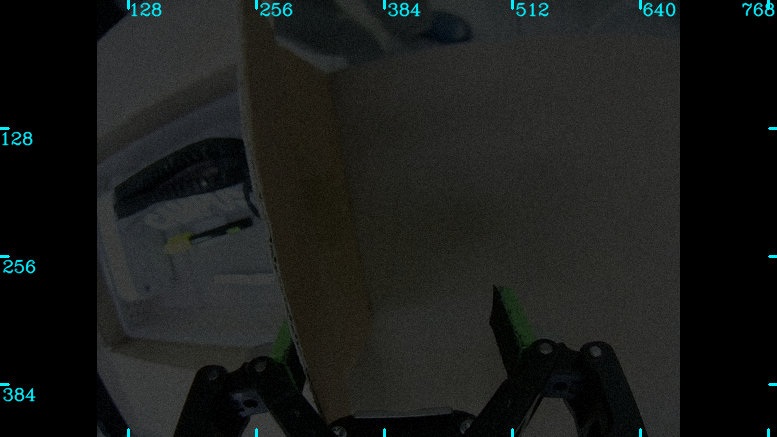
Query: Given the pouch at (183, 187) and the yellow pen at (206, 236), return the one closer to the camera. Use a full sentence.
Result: Weighing the pouch at (183, 187) against the yellow pen at (206, 236) for camera distance, the nearer is the pouch.
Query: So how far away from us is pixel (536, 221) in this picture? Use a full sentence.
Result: From the viewpoint of this photo, pixel (536, 221) is 28.7 centimetres away.
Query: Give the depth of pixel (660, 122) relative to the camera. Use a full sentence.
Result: Seen from the camera, pixel (660, 122) lies at a depth of 24.1 centimetres.
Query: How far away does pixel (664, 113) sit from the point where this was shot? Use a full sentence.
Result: The z-distance from the camera to pixel (664, 113) is 23.8 centimetres.
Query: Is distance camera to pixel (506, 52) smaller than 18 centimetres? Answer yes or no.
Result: no
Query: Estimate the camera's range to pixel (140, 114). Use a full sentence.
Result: The distance between the lens and pixel (140, 114) is 24.1 centimetres.
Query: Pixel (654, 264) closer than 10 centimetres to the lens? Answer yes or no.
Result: no
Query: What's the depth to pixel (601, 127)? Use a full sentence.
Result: In camera coordinates, pixel (601, 127) has a depth of 25.8 centimetres.
